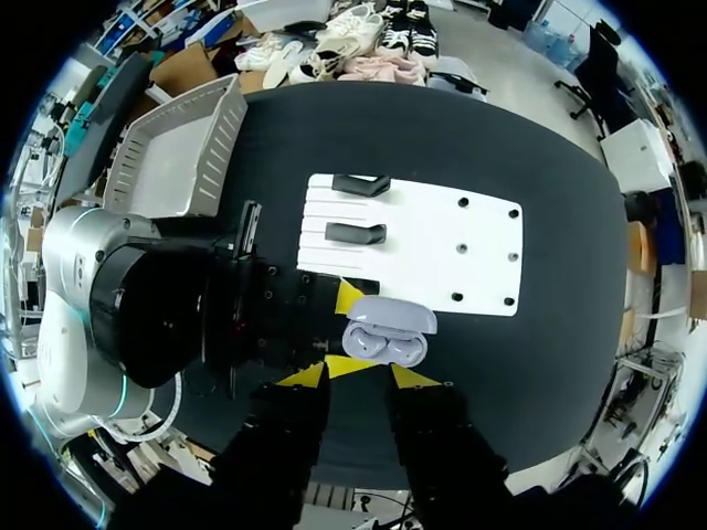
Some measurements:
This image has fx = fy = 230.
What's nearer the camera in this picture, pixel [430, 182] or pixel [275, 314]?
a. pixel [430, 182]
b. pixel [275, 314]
b
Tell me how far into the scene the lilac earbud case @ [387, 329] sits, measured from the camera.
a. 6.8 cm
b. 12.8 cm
b
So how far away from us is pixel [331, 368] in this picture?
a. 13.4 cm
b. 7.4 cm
a
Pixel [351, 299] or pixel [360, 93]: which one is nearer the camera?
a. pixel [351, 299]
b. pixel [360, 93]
a
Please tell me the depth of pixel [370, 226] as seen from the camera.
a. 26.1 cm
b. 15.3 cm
a
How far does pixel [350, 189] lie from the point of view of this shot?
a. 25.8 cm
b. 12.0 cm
a
